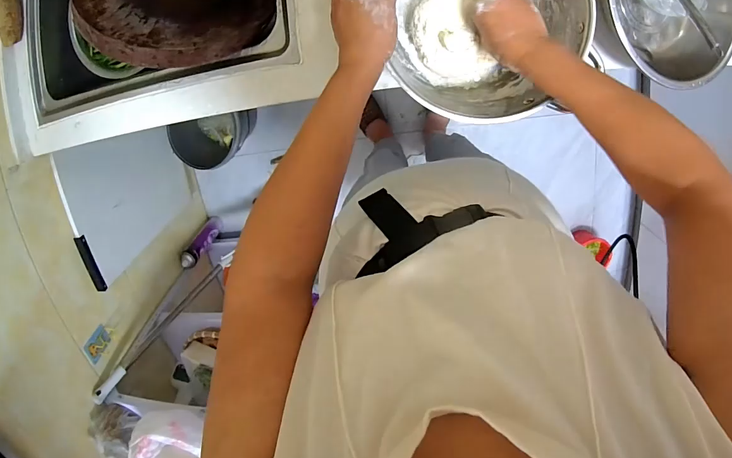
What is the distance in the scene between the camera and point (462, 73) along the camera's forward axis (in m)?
0.491

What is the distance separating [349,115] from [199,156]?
1247mm

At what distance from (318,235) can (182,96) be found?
377 millimetres

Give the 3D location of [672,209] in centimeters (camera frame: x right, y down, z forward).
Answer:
(25.3, -0.4, 25.3)

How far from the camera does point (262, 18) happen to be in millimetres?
521

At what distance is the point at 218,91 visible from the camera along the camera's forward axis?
545 mm

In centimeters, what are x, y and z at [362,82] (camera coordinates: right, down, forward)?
(-0.6, -13.8, 35.4)

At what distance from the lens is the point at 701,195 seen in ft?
0.696

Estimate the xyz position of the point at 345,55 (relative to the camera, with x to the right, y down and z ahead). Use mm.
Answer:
(-25, -167, 354)

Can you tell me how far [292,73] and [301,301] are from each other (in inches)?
13.57

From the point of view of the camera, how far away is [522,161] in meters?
1.345

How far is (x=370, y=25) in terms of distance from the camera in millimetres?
332

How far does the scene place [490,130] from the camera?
1.304 meters

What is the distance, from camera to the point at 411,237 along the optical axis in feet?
1.232

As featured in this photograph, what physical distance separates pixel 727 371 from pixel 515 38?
14.04 inches

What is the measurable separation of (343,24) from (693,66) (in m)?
0.607

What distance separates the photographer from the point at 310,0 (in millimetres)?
475
